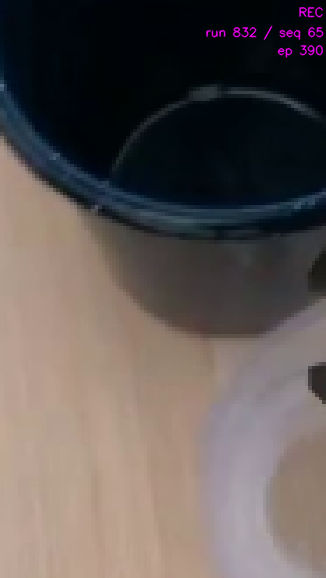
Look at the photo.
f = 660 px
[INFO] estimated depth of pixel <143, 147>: 9 inches
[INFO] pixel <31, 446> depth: 8 inches
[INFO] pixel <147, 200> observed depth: 5 inches
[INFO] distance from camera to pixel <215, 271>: 8 inches
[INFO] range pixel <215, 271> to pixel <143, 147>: 2 inches
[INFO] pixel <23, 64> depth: 6 inches
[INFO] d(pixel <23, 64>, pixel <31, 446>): 4 inches
